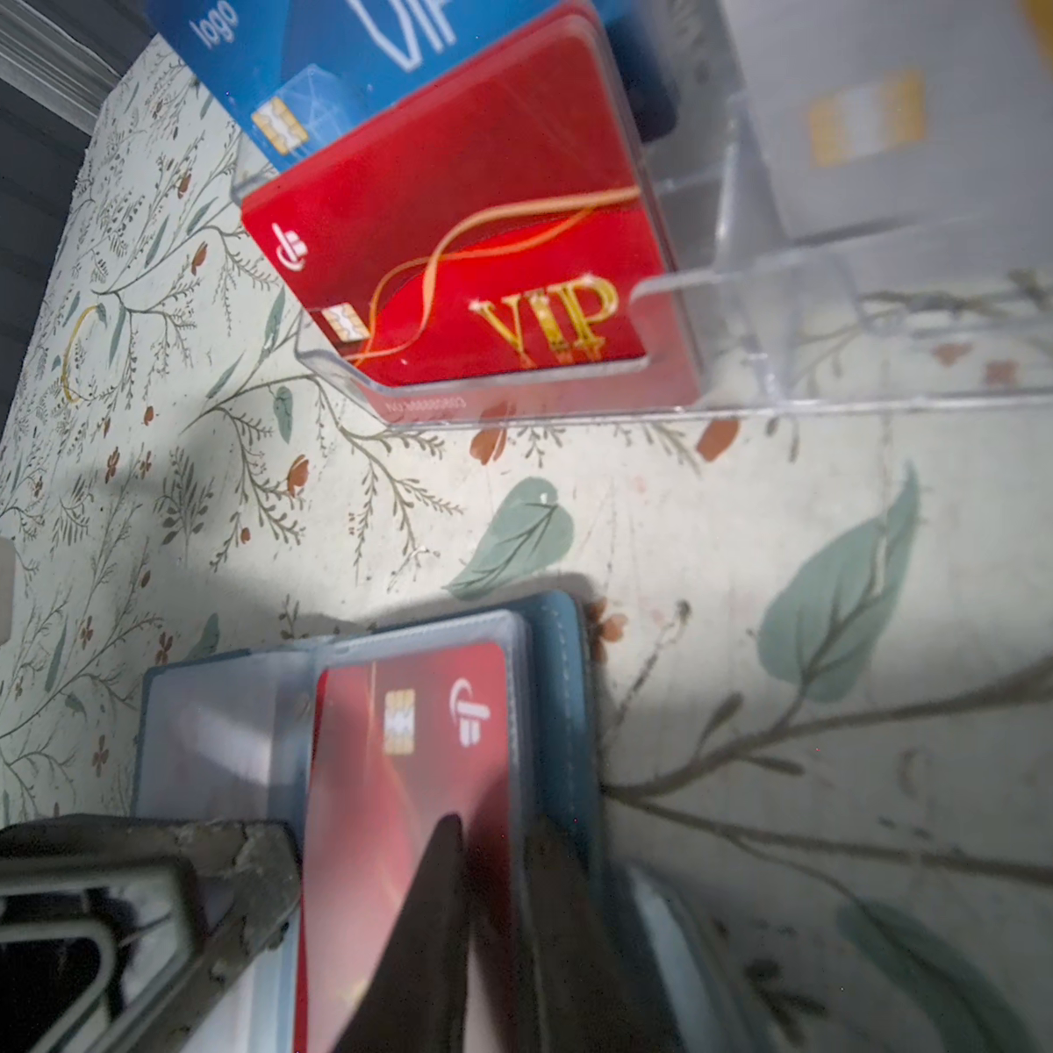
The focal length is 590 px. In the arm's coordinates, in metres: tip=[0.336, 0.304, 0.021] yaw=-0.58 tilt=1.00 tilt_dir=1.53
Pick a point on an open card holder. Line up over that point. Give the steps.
Open card holder: pixel (570, 694)
Spot straight below the gripper: (496, 851)
Offset right in the image ~ 0.010 m
Offset up in the image ~ 0.023 m
Image right, in the arm's axes = (cos(yaw), sin(yaw)) = (cos(-0.58), sin(-0.58)) = (0.836, -0.548)
Image up, in the arm's axes = (-sin(yaw), cos(yaw)) = (0.548, 0.836)
Move = offset right * image right + offset up * image up = 0.010 * (0.836, -0.548) + 0.023 * (0.548, 0.836) = (0.021, 0.014) m
New position = tip + move = (0.336, 0.304) + (0.021, 0.014) = (0.357, 0.318) m
Distance to move = sqrt(0.021**2 + 0.014**2) = 0.025 m
Lined up already (within 0.02 m)? 0.025 >= 0.02, so no
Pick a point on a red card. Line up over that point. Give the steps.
Red card: pixel (411, 729)
Spot straight below the gripper: (496, 851)
Offset right in the image ~ -0.018 m
Offset up in the image ~ 0.018 m
Image right, in the arm's axes = (cos(yaw), sin(yaw)) = (cos(-0.58), sin(-0.58)) = (0.836, -0.548)
Image up, in the arm's axes = (-sin(yaw), cos(yaw)) = (0.548, 0.836)
Move = offset right * image right + offset up * image up = -0.018 * (0.836, -0.548) + 0.018 * (0.548, 0.836) = (-0.005, 0.025) m
New position = tip + move = (0.336, 0.304) + (-0.005, 0.025) = (0.331, 0.329) m
Distance to move = sqrt((-0.005)**2 + 0.025**2) = 0.025 m
Lined up already (within 0.02 m)? 0.025 >= 0.02, so no
